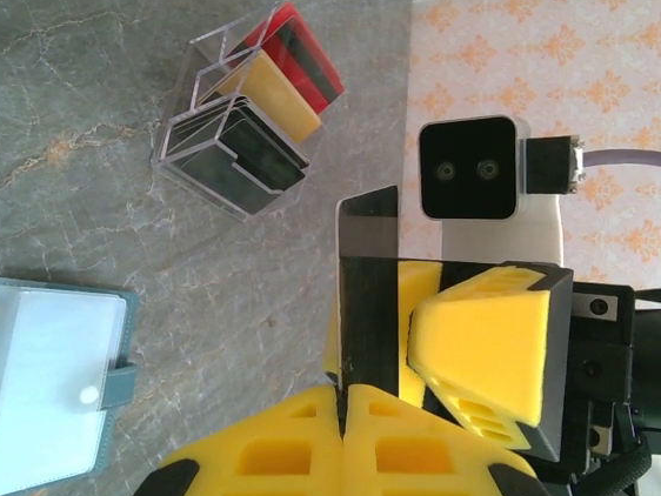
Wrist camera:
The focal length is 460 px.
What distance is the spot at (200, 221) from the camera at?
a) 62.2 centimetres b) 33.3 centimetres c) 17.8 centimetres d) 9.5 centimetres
b
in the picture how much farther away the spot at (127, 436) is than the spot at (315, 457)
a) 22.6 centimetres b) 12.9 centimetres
a
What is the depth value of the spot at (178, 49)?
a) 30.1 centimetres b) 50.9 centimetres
a
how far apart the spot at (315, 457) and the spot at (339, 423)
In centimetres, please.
1.0 centimetres
